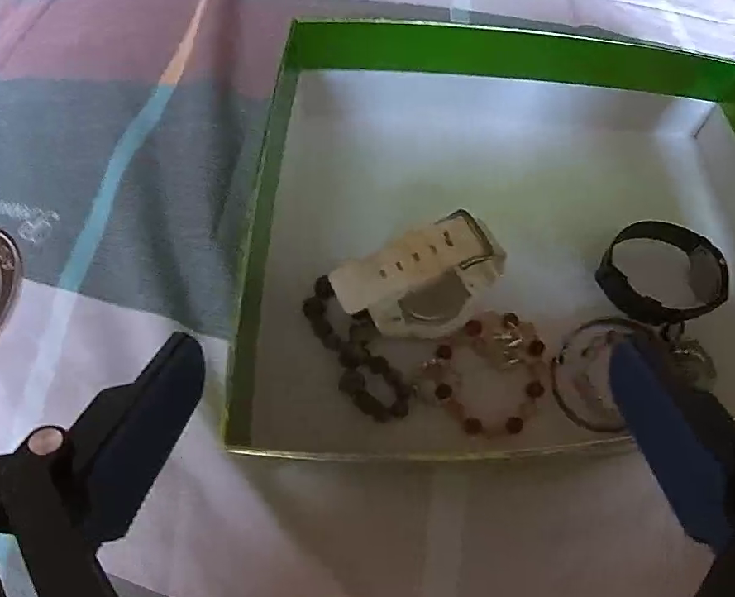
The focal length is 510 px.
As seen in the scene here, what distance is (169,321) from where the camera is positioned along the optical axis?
23.6cm

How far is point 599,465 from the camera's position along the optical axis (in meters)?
0.210

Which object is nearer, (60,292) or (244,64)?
(60,292)

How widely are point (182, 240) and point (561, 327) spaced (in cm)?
19.7

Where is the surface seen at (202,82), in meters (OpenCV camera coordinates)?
(-0.110, -0.135, 0.295)

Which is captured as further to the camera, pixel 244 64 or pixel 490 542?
pixel 244 64

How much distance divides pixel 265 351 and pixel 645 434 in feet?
0.580

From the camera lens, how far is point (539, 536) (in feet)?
0.654

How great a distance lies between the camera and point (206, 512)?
0.667ft

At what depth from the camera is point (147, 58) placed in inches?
12.18

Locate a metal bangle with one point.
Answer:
(587, 384)

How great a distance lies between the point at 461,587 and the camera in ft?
0.629

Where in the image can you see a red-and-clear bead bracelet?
[488, 371]

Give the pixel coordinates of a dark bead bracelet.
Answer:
[355,355]

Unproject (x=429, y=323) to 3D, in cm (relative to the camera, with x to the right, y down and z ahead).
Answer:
(2.7, 1.1, 22.3)

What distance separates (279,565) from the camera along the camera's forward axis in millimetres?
195

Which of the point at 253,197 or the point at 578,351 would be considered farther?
the point at 578,351

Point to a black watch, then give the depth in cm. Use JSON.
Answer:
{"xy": [665, 268], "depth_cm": 24.8}

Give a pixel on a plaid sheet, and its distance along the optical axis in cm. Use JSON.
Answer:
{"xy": [74, 164], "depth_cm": 27.2}

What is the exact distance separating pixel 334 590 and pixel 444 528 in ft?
0.177

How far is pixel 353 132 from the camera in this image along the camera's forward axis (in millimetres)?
281

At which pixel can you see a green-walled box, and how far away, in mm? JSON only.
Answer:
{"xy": [513, 50], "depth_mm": 234}

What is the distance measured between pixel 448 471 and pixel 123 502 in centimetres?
16.3
